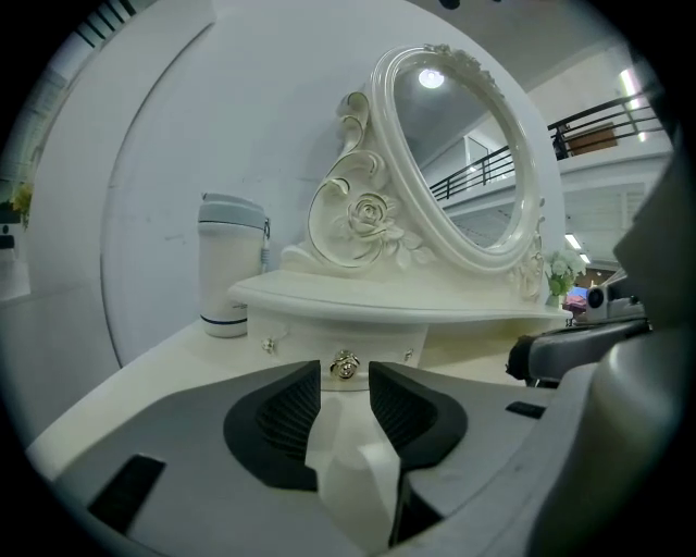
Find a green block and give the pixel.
The camera can't see the green block from here.
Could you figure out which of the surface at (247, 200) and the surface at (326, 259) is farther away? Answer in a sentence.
Between the surface at (247, 200) and the surface at (326, 259), the object deeper in the scene is the surface at (326, 259).
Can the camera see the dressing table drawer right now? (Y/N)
Y
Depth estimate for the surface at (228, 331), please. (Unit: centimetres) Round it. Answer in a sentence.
In this image, the depth of the surface at (228, 331) is roughly 18 cm.
